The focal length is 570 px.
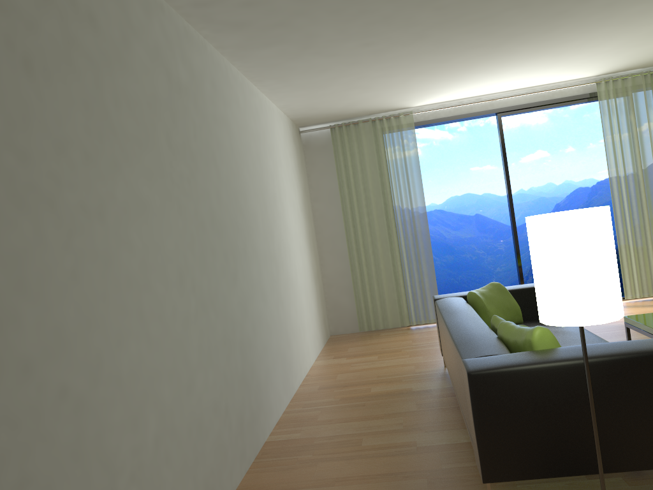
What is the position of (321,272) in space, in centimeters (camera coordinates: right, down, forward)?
(-6, 34, 715)

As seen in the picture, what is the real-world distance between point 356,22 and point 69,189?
2.48 metres

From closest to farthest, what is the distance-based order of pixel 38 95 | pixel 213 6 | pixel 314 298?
pixel 38 95
pixel 213 6
pixel 314 298

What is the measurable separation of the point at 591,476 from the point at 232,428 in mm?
1814

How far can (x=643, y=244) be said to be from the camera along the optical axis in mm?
6517

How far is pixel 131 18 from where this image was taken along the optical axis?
2.56 metres

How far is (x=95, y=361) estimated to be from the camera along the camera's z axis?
1.89 meters

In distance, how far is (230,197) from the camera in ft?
12.1

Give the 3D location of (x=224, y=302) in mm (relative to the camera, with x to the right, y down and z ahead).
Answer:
(-591, 332, 3285)

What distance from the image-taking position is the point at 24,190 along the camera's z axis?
1.65 meters

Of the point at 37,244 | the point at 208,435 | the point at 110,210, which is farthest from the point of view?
the point at 208,435

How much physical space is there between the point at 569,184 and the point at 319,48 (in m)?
9.80

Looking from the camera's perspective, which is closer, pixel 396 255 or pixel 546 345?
pixel 546 345

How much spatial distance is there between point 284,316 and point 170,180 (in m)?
2.25

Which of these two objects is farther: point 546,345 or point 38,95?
point 546,345

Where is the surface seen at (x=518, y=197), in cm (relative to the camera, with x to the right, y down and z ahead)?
(432, -107, 1274)

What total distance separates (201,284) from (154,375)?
0.73 m

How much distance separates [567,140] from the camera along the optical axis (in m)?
12.3

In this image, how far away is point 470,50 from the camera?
4732mm

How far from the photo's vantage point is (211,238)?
3.21m

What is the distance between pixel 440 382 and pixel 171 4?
10.7 feet

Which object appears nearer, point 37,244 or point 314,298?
point 37,244

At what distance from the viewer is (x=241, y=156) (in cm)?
410
